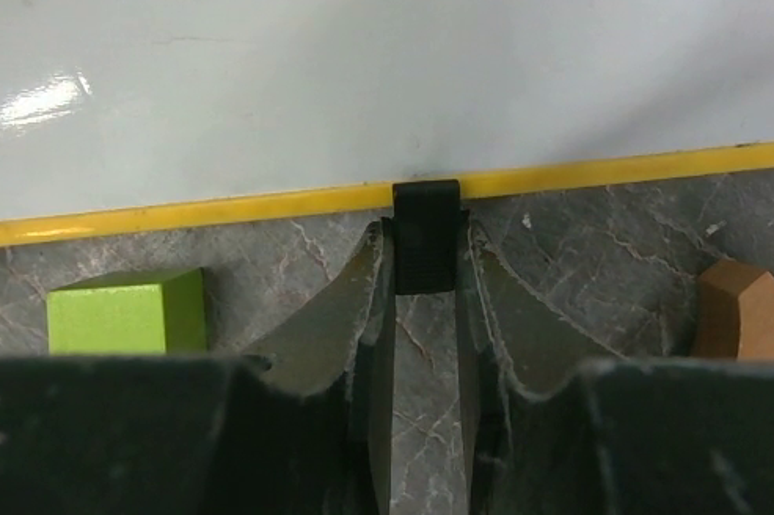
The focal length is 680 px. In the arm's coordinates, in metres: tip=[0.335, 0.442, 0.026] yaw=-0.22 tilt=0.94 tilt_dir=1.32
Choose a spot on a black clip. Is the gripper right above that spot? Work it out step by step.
Black clip: at (429, 211)
Where the gripper would land: (428, 233)
Error right in the picture ~ 0.000 m
Error up in the picture ~ 0.005 m
Picture right, in the arm's axes = (cos(yaw), sin(yaw)) = (cos(-0.22), sin(-0.22)) = (0.976, -0.218)
Picture up, in the arm's axes = (-sin(yaw), cos(yaw)) = (0.218, 0.976)
Move = error right * picture right + error up * picture up = 0.000 * (0.976, -0.218) + 0.005 * (0.218, 0.976) = (0.001, 0.005) m
New position = tip + move = (0.335, 0.442) + (0.001, 0.005) = (0.336, 0.447) m
Length of the move = sqrt(0.001**2 + 0.005**2) = 0.005 m
Lined up (within 0.02 m)? 0.005 < 0.02, so yes
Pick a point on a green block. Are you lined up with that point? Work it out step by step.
Green block: at (127, 314)
Where the gripper would land: (428, 233)
Error right in the picture ~ -0.062 m
Error up in the picture ~ -0.016 m
Picture right, in the arm's axes = (cos(yaw), sin(yaw)) = (cos(-0.22), sin(-0.22)) = (0.976, -0.218)
Picture up, in the arm's axes = (-sin(yaw), cos(yaw)) = (0.218, 0.976)
Move = error right * picture right + error up * picture up = -0.062 * (0.976, -0.218) + (-0.016) * (0.218, 0.976) = (-0.064, -0.002) m
New position = tip + move = (0.335, 0.442) + (-0.064, -0.002) = (0.271, 0.440) m
Length of the move = sqrt((-0.064)**2 + (-0.002)**2) = 0.064 m
Lined up (within 0.02 m)? 0.064 >= 0.02, so no
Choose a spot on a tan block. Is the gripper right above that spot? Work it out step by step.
Tan block: at (748, 314)
Where the gripper would land: (428, 233)
Error right in the picture ~ 0.067 m
Error up in the picture ~ -0.017 m
Picture right, in the arm's axes = (cos(yaw), sin(yaw)) = (cos(-0.22), sin(-0.22)) = (0.976, -0.218)
Picture up, in the arm's axes = (-sin(yaw), cos(yaw)) = (0.218, 0.976)
Move = error right * picture right + error up * picture up = 0.067 * (0.976, -0.218) + (-0.017) * (0.218, 0.976) = (0.062, -0.031) m
New position = tip + move = (0.335, 0.442) + (0.062, -0.031) = (0.397, 0.411) m
Length of the move = sqrt(0.062**2 + (-0.031)**2) = 0.069 m
Lined up (within 0.02 m)? 0.069 >= 0.02, so no
